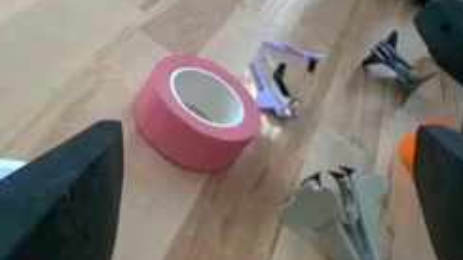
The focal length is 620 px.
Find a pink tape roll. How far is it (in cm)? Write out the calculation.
Location: (198, 112)
Edges: (151, 76), (242, 153)
Apparent size = sqrt((242 - 151)^2 + (153 - 76)^2) = 119 px
Real size: about 6.1 cm
Distance from the camera = focal length * real size / apparent size = 620 * 6.1 / 119 = 31.8 cm
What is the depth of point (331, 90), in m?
0.44
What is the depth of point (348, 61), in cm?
49.2
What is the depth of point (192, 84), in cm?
32.9
